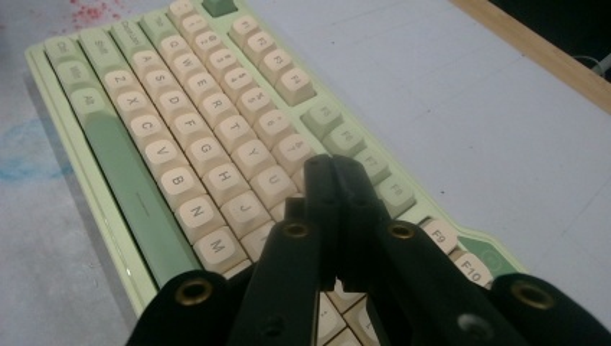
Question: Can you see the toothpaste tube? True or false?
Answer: false

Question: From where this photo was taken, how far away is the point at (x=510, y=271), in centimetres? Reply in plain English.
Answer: 14.4 centimeters or so.

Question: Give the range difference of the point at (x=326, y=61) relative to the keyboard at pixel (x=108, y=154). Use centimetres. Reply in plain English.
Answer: The point at (x=326, y=61) is farther by 10.6 centimeters.

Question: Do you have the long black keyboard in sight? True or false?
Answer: false

